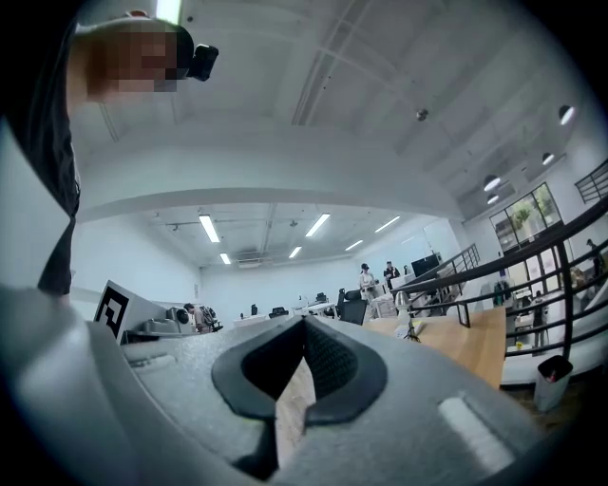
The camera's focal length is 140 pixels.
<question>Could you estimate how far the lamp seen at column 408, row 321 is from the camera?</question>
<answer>44 cm or so.</answer>
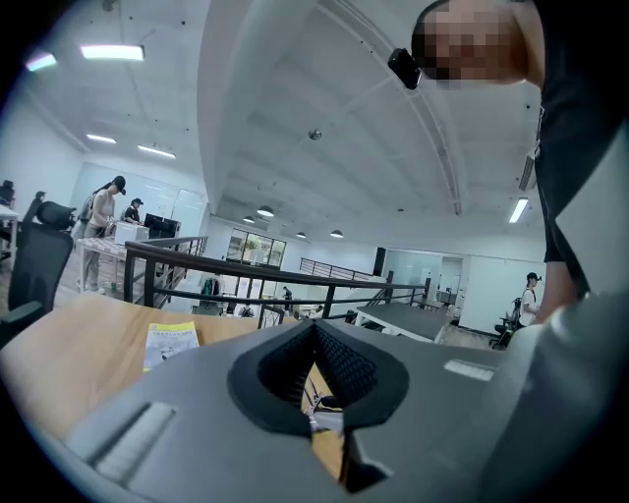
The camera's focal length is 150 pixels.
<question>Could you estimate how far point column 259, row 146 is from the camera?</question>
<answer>323 cm or so.</answer>
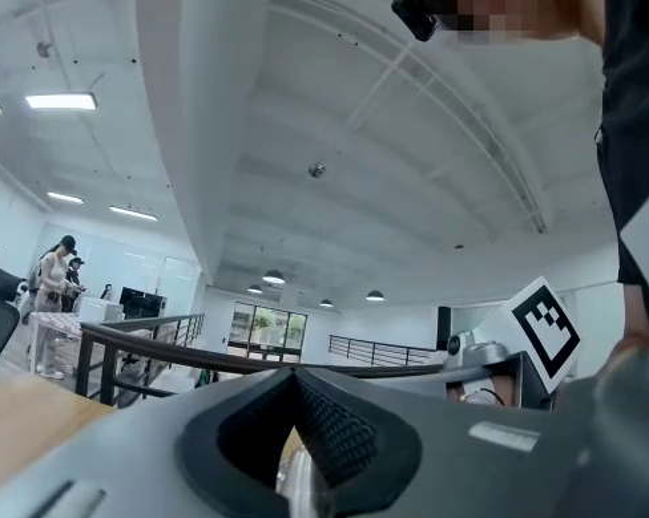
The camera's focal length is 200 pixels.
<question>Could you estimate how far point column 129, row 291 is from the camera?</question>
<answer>238 cm or so.</answer>
